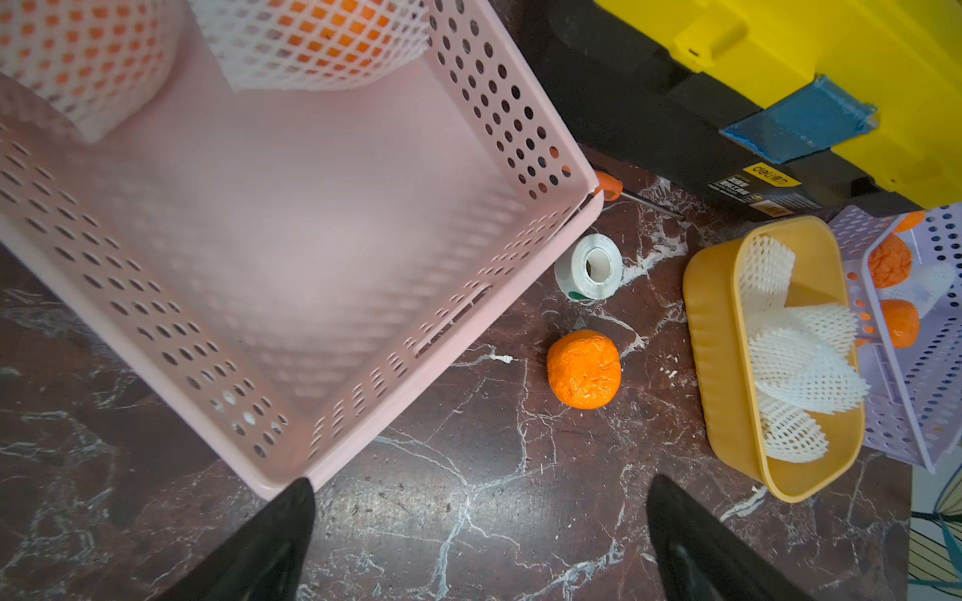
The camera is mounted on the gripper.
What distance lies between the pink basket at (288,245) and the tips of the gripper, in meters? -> 0.213 m.
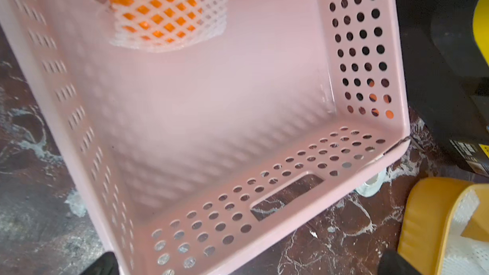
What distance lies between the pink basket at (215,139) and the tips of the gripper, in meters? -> 0.160 m.
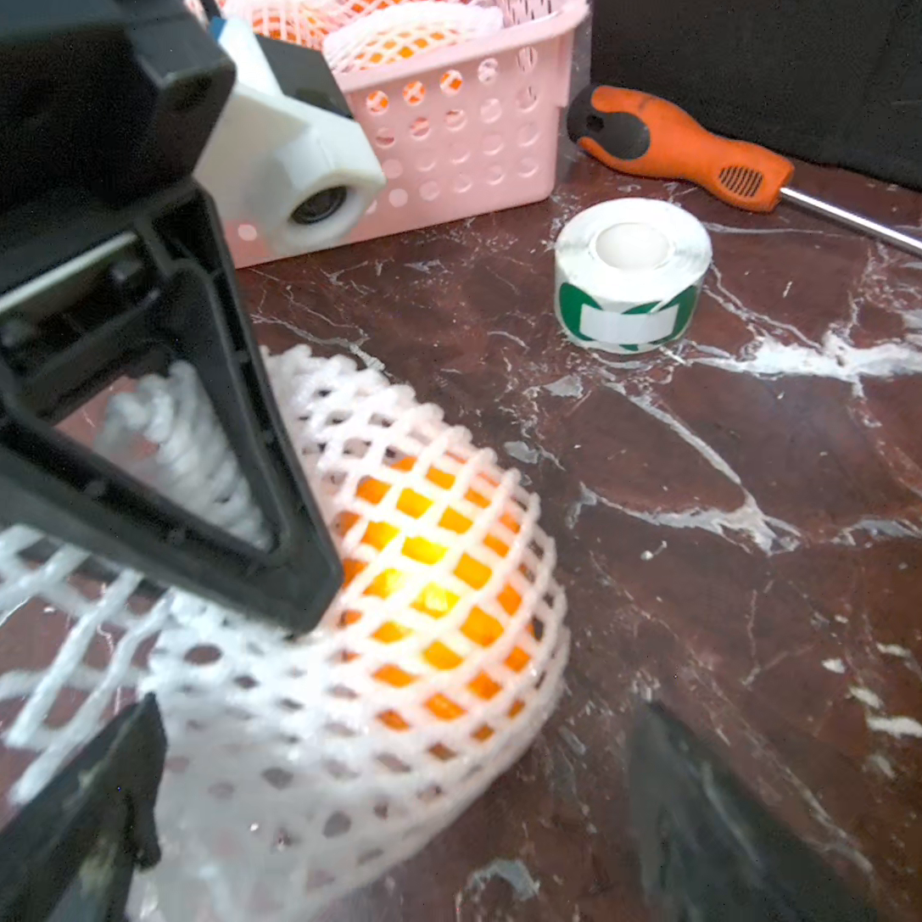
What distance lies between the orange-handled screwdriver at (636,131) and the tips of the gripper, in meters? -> 0.257 m.
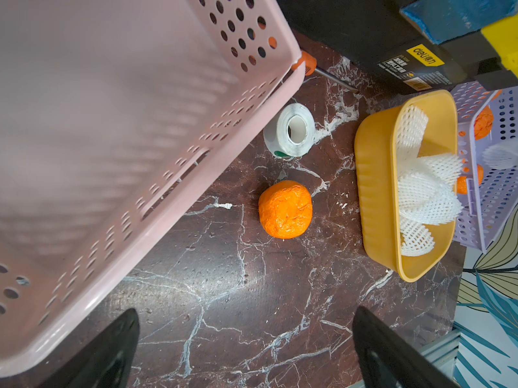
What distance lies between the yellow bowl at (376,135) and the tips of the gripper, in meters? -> 0.279 m.
